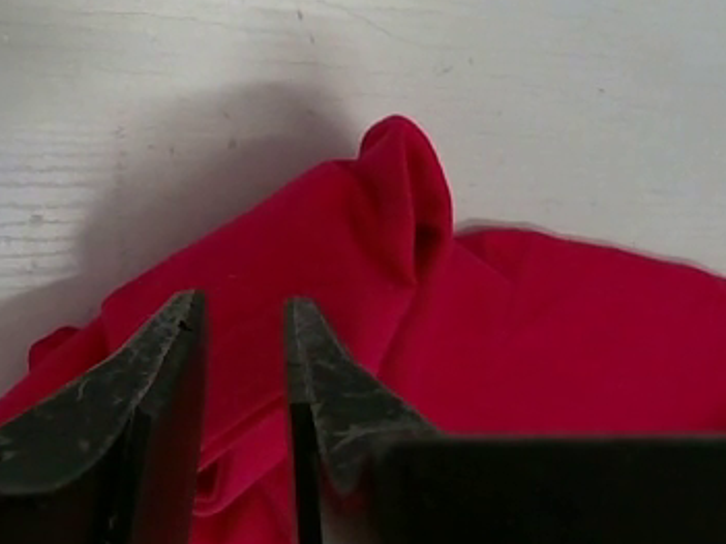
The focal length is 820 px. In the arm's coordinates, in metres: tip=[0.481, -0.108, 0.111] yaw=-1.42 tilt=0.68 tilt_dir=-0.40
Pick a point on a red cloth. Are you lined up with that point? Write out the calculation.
Red cloth: pixel (505, 329)
Spot straight below the gripper: (133, 190)
Error right in the picture ~ 0.127 m
Error up in the picture ~ -0.064 m
Picture right, in the arm's axes = (cos(yaw), sin(yaw)) = (cos(-1.42), sin(-1.42)) = (0.150, -0.989)
Picture up, in the arm's axes = (-sin(yaw), cos(yaw)) = (0.989, 0.150)
Move = error right * picture right + error up * picture up = 0.127 * (0.150, -0.989) + (-0.064) * (0.989, 0.150) = (-0.044, -0.135) m
Goal = tip + move = (0.481, -0.108) + (-0.044, -0.135) = (0.437, -0.243) m
Distance to move = sqrt((-0.044)**2 + (-0.135)**2) = 0.142 m
Lined up (within 0.02 m)? 0.142 >= 0.02, so no
